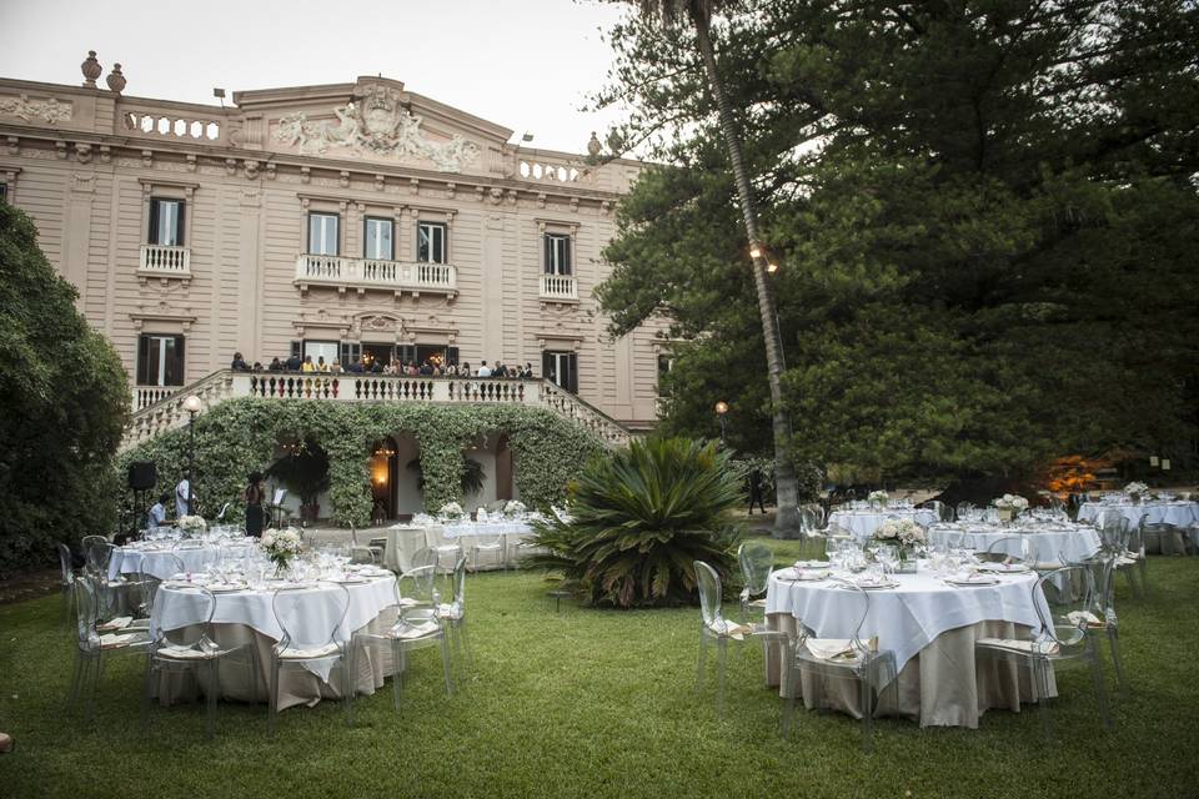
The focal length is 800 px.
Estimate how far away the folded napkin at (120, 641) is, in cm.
593.0
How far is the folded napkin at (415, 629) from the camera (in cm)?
618.2
